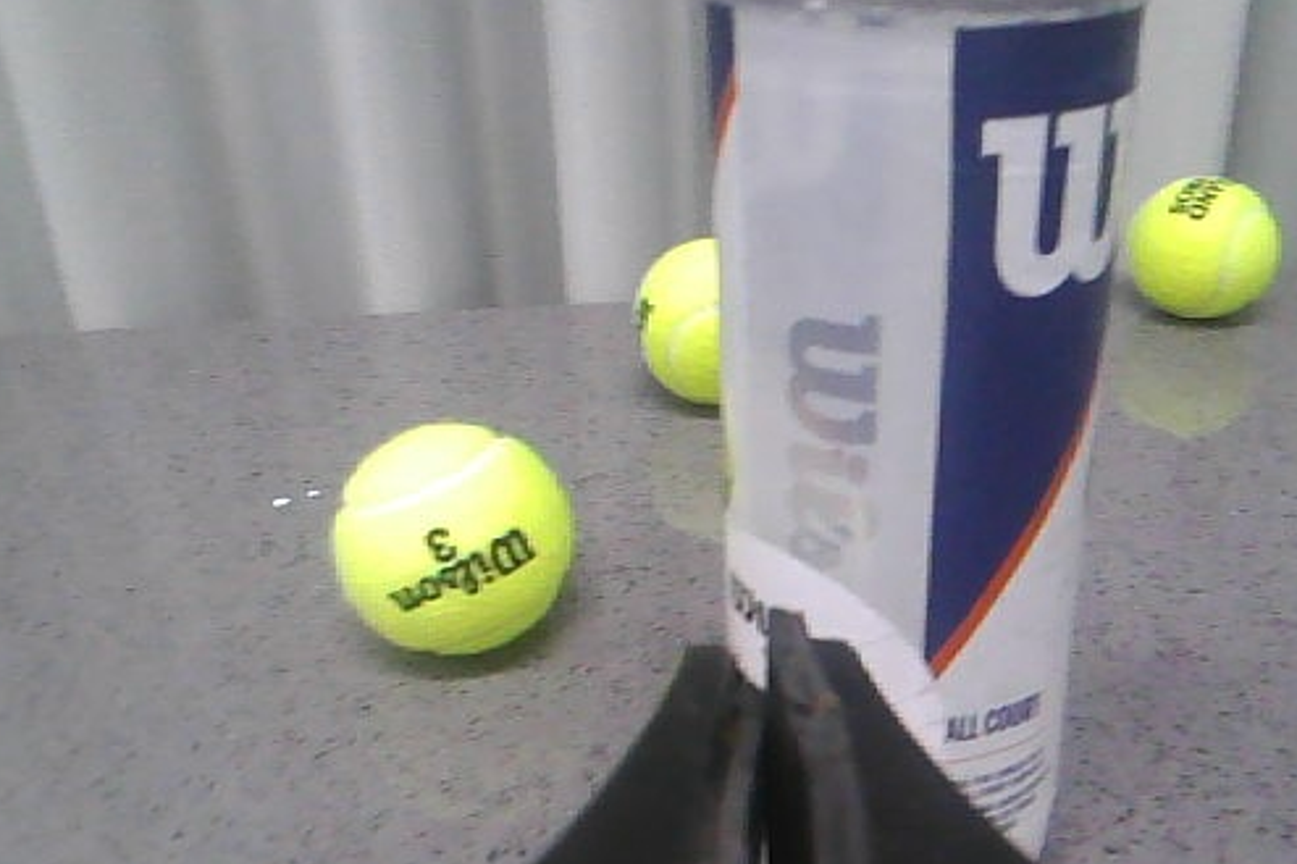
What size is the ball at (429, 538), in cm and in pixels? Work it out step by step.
Actual size ≈ 6.7 cm
Endpoints: (332, 538), (573, 538)
Size in the image = 573 - 332 = 241 px
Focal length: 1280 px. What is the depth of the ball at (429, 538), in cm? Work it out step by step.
Depth = focal length × actual size / size in the image = 1280 × 6.7 / 241 = 35.6 cm
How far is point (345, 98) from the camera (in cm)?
58.2
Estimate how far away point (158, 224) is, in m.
0.601
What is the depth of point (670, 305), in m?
0.508
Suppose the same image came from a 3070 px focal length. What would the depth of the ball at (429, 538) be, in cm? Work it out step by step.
Depth = focal length × actual size / size in the image = 3070 × 6.7 / 241 = 85.3 cm
